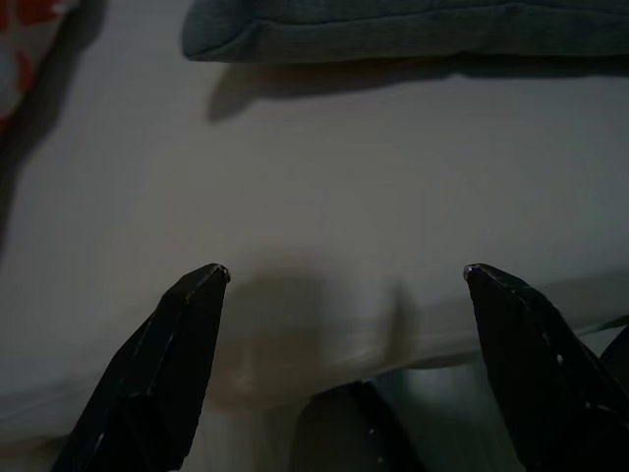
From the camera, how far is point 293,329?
19.7 centimetres

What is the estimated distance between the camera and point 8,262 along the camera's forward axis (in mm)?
203

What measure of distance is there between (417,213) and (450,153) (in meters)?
0.044

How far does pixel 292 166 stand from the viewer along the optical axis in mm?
225

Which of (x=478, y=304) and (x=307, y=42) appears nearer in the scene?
(x=478, y=304)

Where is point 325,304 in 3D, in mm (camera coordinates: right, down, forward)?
(3, 34, 199)

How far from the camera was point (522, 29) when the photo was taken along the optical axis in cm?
19.6

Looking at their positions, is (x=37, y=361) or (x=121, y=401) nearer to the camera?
(x=121, y=401)

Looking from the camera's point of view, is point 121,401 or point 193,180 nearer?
point 121,401

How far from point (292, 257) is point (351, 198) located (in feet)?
0.150

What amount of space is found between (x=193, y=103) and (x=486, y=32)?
16.6 cm

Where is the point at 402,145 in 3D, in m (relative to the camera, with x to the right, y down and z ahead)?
(0.048, -0.052, 0.231)

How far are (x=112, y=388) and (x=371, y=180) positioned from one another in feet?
0.577

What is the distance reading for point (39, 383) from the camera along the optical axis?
0.188m

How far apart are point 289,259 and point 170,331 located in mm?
128

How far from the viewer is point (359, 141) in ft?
0.761

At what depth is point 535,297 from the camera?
0.278ft

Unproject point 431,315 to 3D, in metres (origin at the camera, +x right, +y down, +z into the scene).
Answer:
(0.057, 0.041, 0.202)

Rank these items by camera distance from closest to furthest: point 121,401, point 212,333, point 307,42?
point 121,401
point 212,333
point 307,42

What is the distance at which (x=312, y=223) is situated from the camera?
0.212 meters

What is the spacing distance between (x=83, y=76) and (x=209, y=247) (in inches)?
5.53

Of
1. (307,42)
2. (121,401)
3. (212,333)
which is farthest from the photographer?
(307,42)

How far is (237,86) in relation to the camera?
247 mm
